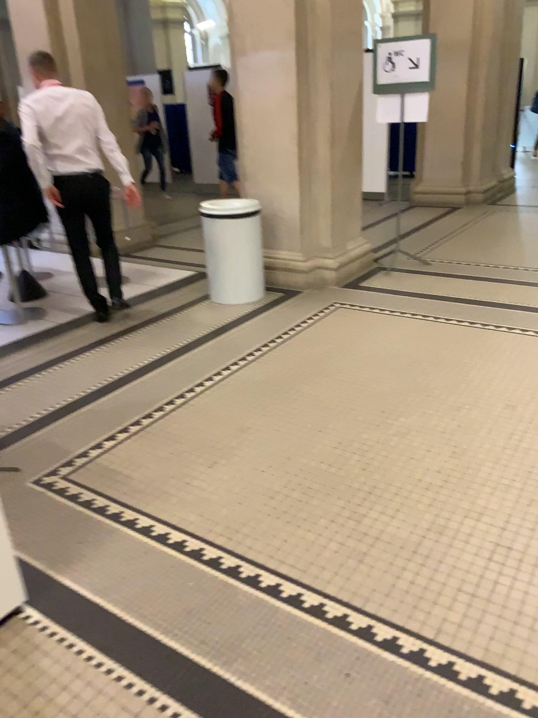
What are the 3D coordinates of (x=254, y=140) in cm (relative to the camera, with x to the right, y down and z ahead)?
(-12, -170, 470)

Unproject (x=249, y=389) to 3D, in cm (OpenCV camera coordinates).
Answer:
(-11, 17, 318)

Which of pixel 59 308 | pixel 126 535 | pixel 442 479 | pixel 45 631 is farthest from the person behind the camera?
pixel 59 308

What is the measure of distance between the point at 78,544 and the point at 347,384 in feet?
5.31

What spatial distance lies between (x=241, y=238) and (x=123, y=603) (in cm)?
306

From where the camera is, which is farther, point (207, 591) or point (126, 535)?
point (126, 535)

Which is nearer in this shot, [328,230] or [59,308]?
[59,308]

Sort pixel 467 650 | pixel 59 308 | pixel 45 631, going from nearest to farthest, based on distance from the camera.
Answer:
pixel 467 650, pixel 45 631, pixel 59 308

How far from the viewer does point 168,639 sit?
172 centimetres

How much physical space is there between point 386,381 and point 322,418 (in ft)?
1.75

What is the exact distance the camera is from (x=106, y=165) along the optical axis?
401cm

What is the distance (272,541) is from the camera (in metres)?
2.09

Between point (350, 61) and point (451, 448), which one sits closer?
point (451, 448)

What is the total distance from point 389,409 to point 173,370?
1.27m

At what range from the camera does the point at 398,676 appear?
5.19 feet

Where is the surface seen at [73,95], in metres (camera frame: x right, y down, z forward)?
(-1.27, -1.68, 3.85)

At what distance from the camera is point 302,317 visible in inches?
166

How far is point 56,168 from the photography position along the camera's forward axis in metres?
3.84

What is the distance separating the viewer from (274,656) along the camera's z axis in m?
1.65

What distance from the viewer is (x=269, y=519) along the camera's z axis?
7.23 feet

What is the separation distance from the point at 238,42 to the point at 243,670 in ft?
14.1

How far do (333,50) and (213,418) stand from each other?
3032 millimetres

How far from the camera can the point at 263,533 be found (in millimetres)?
2133
